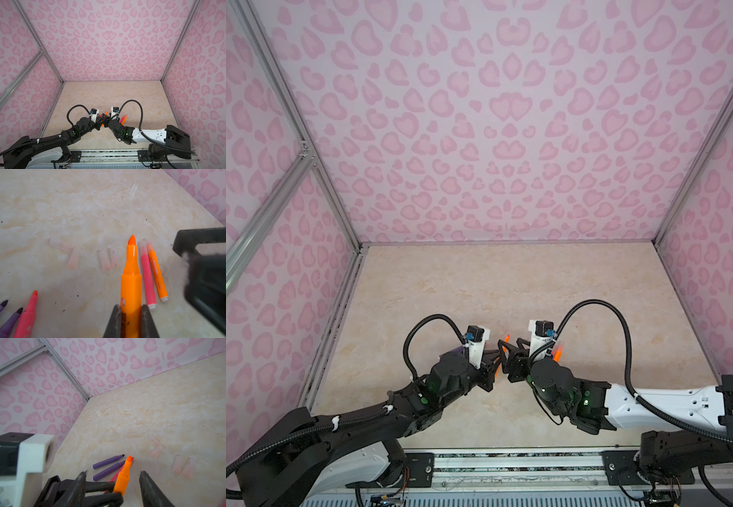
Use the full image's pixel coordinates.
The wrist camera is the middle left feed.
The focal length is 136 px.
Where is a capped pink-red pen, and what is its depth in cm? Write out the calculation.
Position in the image: (148, 280)
Opposite edges: (142, 246), (152, 308)
Size in pixels = sqrt((152 - 142)^2 + (308 - 246)^2) = 63 px
True size ≈ 12.0 cm
Distance = focal length * true size / size in pixels = 136 * 12.0 / 63 = 25.9 cm
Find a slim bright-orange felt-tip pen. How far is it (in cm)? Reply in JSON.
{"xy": [131, 282], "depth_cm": 9.0}
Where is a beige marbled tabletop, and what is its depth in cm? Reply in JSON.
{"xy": [66, 187], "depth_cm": 34.4}
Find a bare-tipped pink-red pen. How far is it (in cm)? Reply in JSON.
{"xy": [25, 323], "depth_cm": 15.6}
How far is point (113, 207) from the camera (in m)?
0.36
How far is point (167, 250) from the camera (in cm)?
34.4
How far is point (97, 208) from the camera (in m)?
0.34
